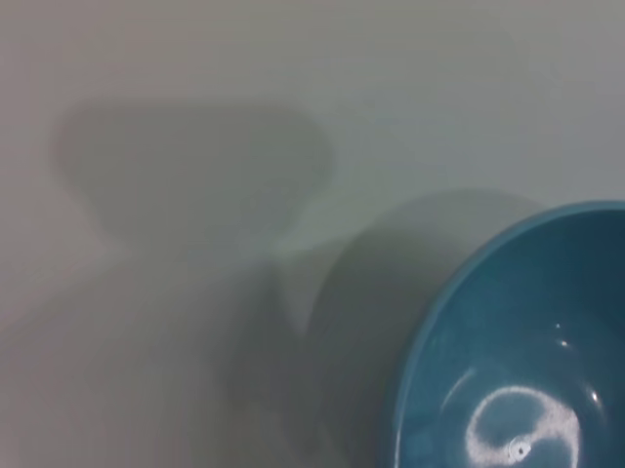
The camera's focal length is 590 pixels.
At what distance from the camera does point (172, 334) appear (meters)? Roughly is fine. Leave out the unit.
0.24
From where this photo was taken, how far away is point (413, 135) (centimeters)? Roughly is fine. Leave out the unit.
26
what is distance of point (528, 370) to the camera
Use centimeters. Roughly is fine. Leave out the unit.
24
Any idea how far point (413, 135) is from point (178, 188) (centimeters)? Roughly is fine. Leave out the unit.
10
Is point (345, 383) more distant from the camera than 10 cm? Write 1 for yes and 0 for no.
1
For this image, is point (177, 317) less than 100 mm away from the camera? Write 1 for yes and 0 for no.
0
